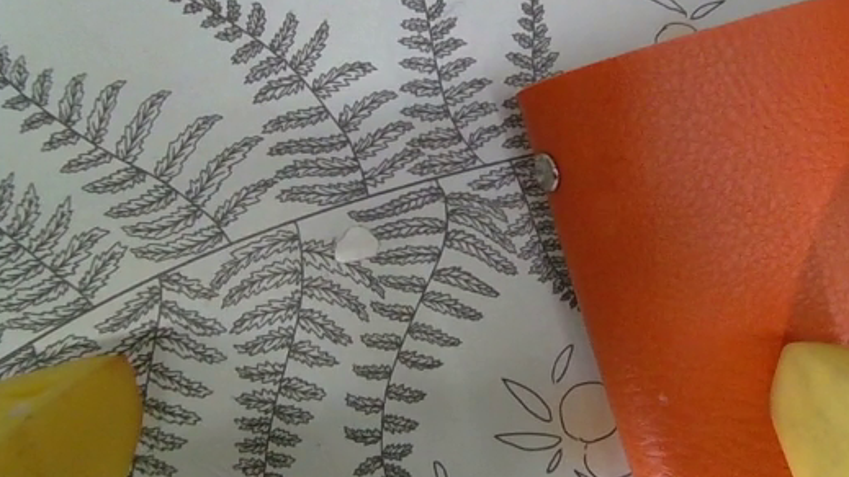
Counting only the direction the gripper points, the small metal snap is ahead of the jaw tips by 0.9 inches.
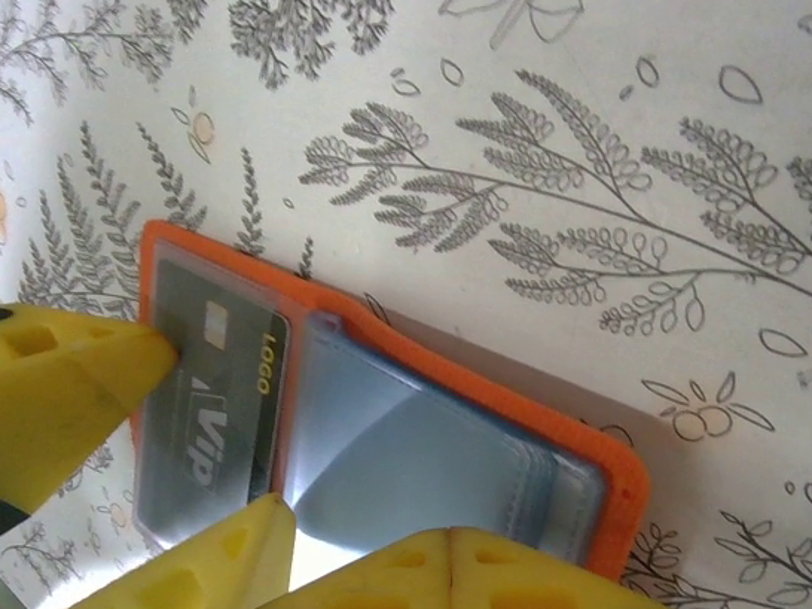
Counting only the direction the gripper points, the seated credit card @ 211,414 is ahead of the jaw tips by 2.4 inches.
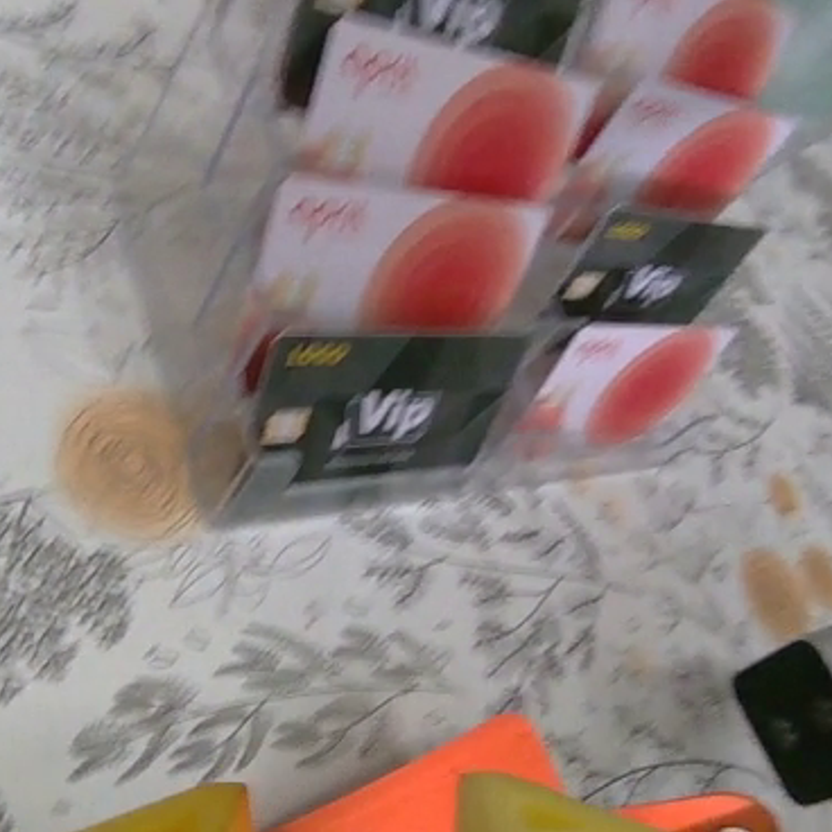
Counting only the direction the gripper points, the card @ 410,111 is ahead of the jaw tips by 6.1 inches.
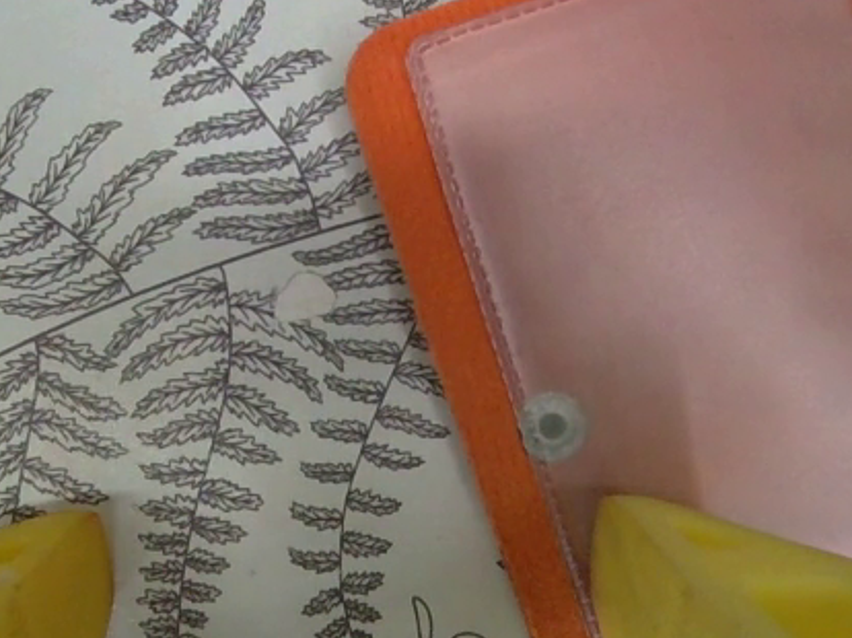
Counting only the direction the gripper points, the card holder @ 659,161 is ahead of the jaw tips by 0.9 inches.
